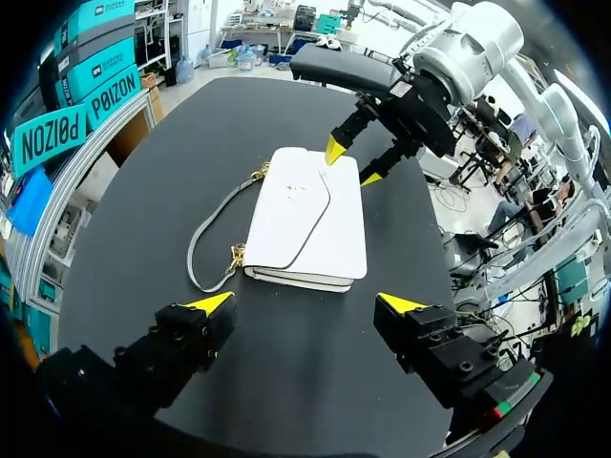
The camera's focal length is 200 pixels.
**Question:** Would pixel x=149, y=113 be farther from the viewpoint than pixel x=459, y=307? (yes/no)
**Answer:** no

**Question:** Need depth of pixel x=278, y=241 from the camera. Use a full sentence.
**Answer:** As far as I can tell, pixel x=278, y=241 is 211 mm from the camera.

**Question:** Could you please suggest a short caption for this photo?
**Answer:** White handbag on a table among robot grippers

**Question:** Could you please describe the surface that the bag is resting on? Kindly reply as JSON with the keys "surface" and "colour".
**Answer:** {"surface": "table", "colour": "dark grey"}

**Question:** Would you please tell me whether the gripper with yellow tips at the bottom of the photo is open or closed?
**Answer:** It is open.

**Question:** At what distance from the camera does pixel x=407, y=72 appear? Use a full sentence.
**Answer:** Pixel x=407, y=72 is at a depth of 170 mm.

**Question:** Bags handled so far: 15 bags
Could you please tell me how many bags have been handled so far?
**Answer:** 15 bags

**Question:** Would you say the thin strap at x=191, y=250 sits under 180 mm away from the camera? (yes/no)
**Answer:** no

